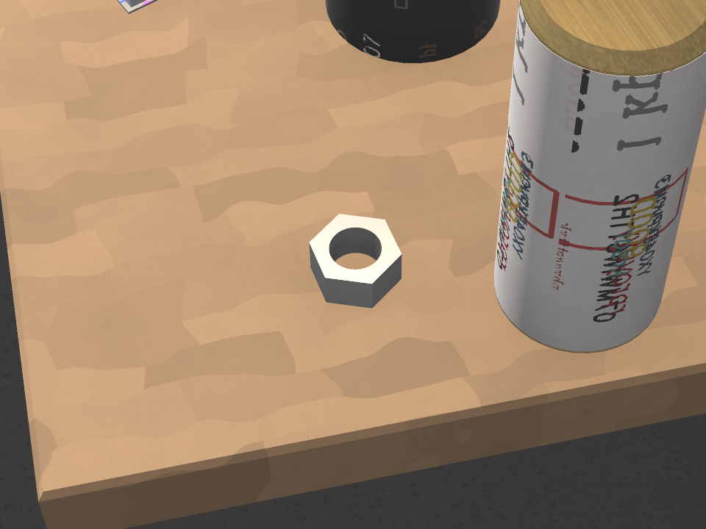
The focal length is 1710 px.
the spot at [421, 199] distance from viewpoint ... 57 cm
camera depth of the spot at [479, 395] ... 52 cm
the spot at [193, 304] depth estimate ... 54 cm
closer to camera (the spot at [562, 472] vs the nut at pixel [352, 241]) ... the nut at pixel [352, 241]
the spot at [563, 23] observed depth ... 43 cm
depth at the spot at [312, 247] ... 54 cm
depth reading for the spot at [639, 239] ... 48 cm
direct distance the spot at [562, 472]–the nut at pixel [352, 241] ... 81 cm
